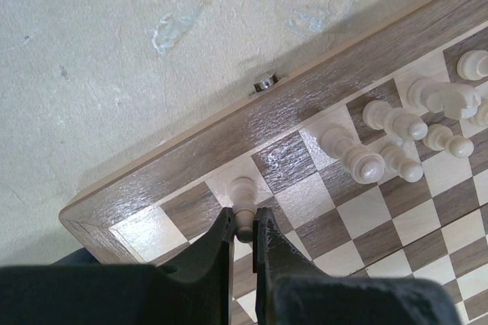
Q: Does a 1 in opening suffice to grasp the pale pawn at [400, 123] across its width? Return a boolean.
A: True
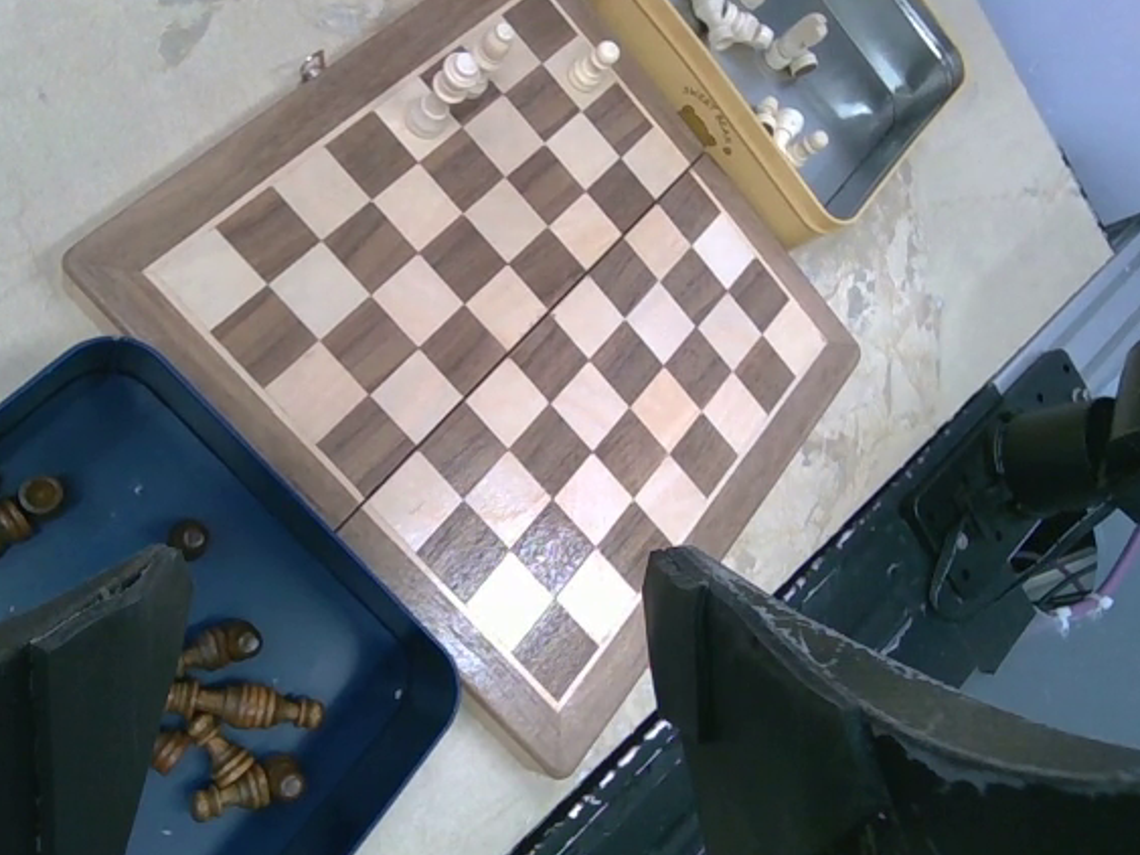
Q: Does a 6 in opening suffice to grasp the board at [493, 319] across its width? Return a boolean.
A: False
